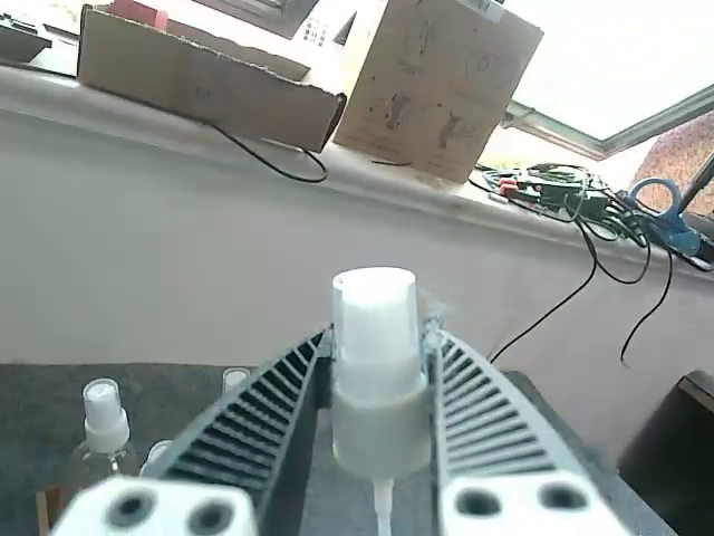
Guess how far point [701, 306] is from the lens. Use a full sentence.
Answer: The depth of point [701, 306] is 947 mm.
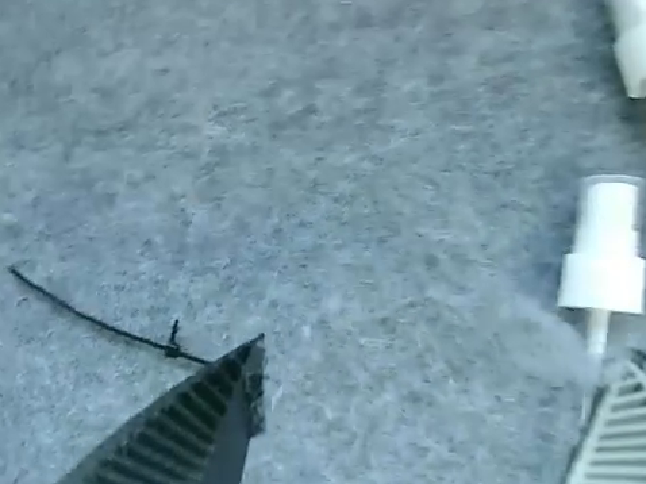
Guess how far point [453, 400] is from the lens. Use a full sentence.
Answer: The depth of point [453, 400] is 206 mm.
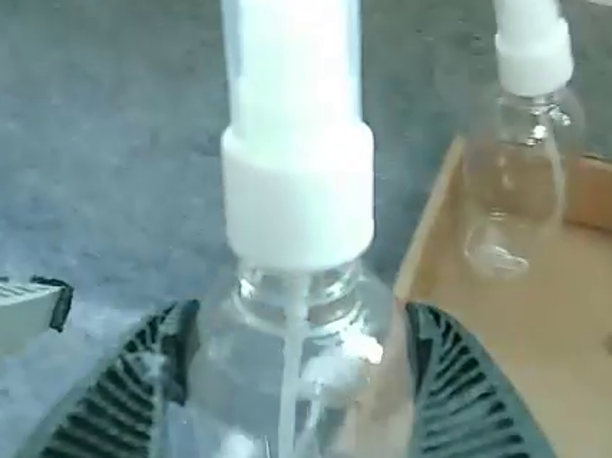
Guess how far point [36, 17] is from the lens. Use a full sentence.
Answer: The depth of point [36, 17] is 449 mm.
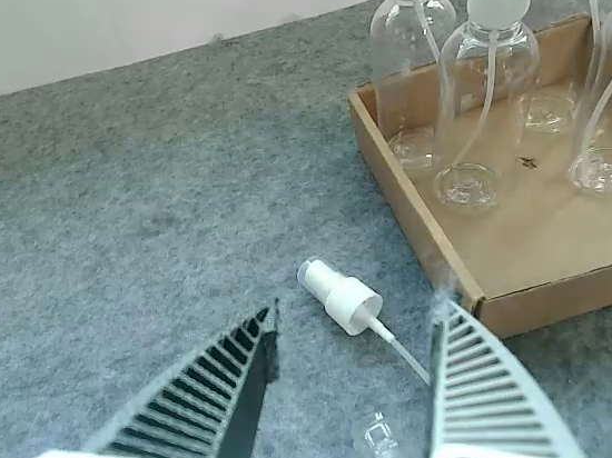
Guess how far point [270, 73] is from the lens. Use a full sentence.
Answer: The depth of point [270, 73] is 388 mm.
